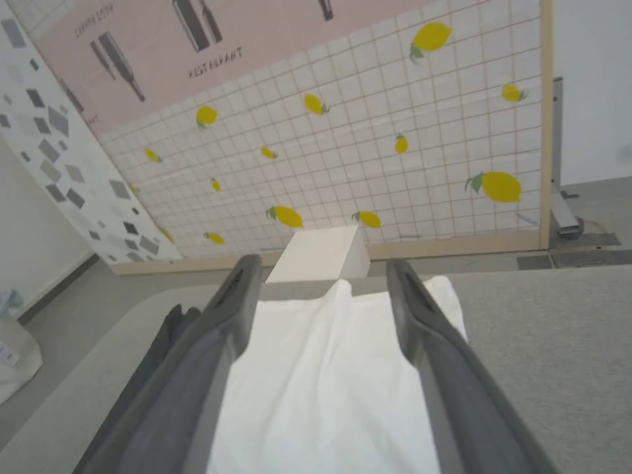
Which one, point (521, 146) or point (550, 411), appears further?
point (521, 146)

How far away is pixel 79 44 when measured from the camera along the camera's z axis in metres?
0.879

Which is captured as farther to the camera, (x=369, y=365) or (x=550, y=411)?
(x=369, y=365)

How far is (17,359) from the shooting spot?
1.218 meters

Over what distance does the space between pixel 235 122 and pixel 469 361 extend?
92.3 centimetres

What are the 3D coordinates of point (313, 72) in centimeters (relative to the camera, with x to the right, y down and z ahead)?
(-0.6, -38.0, 74.8)

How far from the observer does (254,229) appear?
3.692 feet

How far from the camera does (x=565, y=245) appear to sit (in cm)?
80.3

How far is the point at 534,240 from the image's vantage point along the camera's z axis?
0.816 meters

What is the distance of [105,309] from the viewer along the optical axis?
1461 mm

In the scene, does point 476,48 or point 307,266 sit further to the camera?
point 307,266

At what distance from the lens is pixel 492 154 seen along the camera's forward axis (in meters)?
0.726

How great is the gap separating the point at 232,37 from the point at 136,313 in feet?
2.122

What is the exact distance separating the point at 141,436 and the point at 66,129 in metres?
1.400

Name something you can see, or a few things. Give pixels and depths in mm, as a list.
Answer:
- white cloth (318, 382): 306 mm

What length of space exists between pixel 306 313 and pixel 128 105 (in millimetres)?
928

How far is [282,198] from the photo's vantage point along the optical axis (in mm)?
998

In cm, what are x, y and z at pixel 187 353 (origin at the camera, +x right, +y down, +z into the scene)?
(-2.9, 2.7, 7.4)
